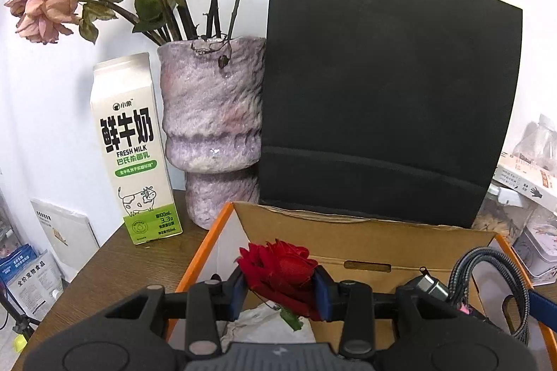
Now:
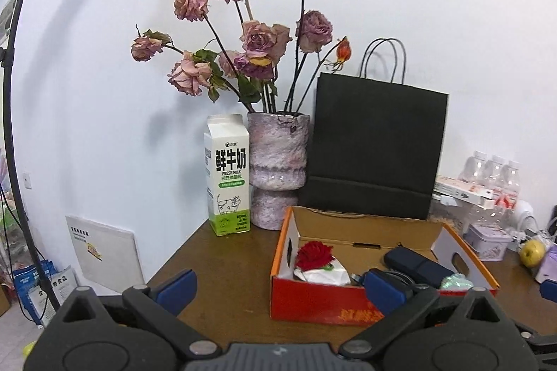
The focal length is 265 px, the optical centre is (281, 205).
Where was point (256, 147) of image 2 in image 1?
[168, 103]
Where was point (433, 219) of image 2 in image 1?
[480, 223]
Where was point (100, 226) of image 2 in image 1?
[57, 210]
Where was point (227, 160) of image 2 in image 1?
[120, 133]
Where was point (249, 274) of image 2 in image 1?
hidden
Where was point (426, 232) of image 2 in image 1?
[465, 245]
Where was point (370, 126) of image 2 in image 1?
[379, 49]
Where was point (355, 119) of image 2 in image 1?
[347, 36]
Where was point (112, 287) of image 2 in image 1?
hidden
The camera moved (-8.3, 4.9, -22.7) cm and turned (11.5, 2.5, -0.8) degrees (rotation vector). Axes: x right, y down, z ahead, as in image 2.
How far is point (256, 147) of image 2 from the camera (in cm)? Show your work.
In image 1: (168, 103)
Lens distortion: too large to triangulate
Depth by eye ≈ 48.8 cm
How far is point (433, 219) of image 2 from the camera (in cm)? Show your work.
In image 1: (480, 223)
Lens distortion: too large to triangulate
Depth by eye ≈ 49.1 cm
